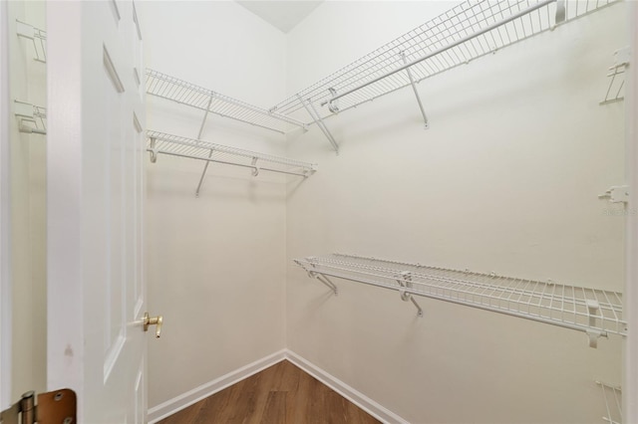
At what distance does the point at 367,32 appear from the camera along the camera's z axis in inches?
58.0

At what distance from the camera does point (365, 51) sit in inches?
58.7

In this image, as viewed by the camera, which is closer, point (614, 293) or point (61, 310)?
point (61, 310)

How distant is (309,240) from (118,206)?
1.37 metres

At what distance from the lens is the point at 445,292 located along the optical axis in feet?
3.53

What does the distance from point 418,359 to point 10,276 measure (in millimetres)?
1496

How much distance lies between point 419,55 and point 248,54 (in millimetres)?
1226

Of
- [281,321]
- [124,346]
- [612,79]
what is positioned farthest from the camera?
[281,321]

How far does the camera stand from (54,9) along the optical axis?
29 cm

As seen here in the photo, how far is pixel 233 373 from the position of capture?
5.52ft

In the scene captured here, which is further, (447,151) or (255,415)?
(255,415)

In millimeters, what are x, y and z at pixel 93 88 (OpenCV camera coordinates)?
(-332, -182, 357)

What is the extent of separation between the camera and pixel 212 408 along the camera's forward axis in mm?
1467

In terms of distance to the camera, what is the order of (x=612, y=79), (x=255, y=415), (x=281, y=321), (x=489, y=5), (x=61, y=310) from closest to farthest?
1. (x=61, y=310)
2. (x=612, y=79)
3. (x=489, y=5)
4. (x=255, y=415)
5. (x=281, y=321)

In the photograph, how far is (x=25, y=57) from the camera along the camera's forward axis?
0.45m

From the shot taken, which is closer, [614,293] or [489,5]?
[614,293]

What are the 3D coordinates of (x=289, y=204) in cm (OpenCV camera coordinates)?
(-24, -6, 198)

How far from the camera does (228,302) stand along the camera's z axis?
169 centimetres

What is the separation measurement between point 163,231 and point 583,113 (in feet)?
6.49

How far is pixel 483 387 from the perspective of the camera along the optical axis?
1068mm

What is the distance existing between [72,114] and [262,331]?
188cm

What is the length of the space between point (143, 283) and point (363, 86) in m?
1.27

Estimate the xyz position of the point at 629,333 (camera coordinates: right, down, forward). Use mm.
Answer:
(614, 241, 480)
